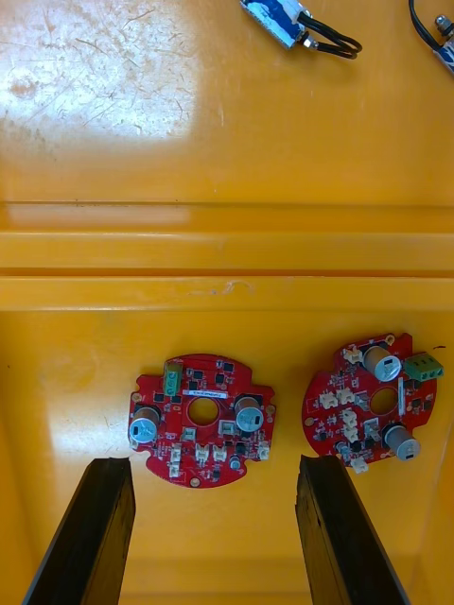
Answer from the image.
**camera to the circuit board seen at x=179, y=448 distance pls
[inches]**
9.1 inches.

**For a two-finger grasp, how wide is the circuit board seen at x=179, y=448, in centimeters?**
9.1 centimeters.

